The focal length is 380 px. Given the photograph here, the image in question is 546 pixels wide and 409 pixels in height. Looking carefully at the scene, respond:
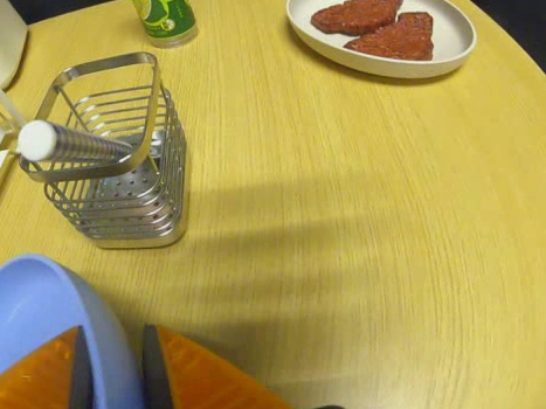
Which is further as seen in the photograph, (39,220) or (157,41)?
(157,41)

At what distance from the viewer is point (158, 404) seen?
0.087 metres

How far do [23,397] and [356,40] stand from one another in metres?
0.375

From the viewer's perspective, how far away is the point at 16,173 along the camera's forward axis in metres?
0.288

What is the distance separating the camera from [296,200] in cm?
25.1

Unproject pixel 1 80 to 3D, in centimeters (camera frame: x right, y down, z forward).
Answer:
(-31.1, -17.5, 34.8)

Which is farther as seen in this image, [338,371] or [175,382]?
[338,371]

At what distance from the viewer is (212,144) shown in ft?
0.937

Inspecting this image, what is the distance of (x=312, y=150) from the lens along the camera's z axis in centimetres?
27.3

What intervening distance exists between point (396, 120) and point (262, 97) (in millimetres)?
114

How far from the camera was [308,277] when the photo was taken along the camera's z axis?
0.220m

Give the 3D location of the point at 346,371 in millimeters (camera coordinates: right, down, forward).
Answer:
(48, 99, 186)

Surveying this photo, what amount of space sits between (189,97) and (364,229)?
198 mm

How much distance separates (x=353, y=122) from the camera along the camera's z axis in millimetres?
286

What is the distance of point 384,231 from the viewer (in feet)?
0.761

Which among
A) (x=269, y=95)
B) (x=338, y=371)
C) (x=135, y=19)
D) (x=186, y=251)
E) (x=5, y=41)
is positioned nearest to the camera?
(x=338, y=371)

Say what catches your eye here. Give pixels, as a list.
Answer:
- wire basket (124, 181)
- spoon (70, 145)
